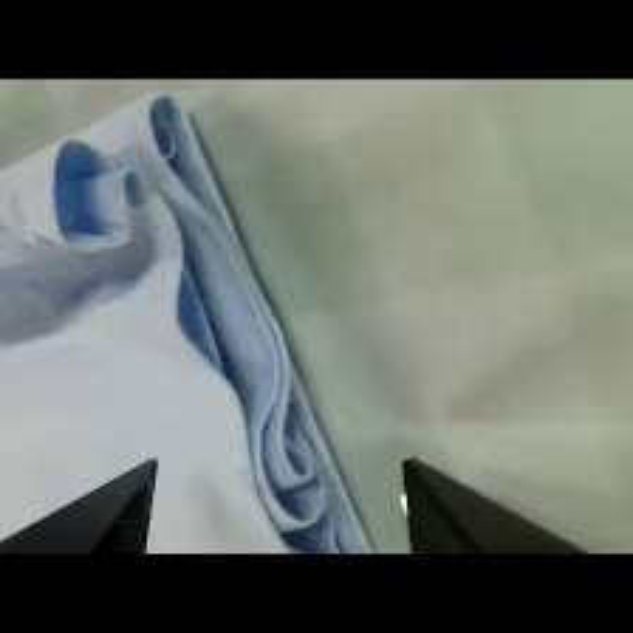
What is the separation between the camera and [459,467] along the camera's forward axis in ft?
0.606

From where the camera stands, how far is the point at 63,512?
0.151 meters

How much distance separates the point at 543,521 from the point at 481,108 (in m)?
0.111

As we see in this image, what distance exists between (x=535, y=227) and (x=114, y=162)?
0.384ft

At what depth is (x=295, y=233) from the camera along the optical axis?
176 millimetres

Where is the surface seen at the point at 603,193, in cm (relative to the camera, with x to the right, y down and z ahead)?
(6.7, -3.2, 13.2)

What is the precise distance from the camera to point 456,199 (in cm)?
14.8

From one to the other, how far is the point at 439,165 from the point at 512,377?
0.056 metres

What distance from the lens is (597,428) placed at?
157mm

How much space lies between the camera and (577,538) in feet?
0.576

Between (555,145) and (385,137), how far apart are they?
37mm

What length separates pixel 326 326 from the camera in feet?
0.615

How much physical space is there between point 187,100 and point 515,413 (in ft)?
0.394

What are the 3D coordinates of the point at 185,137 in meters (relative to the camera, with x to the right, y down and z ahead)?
(-0.025, -0.059, 0.178)

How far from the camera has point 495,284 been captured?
0.153 meters

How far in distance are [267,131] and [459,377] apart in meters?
0.081

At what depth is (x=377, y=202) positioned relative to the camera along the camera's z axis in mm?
159

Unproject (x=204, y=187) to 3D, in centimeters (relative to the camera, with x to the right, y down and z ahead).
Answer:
(-2.0, -4.6, 18.3)
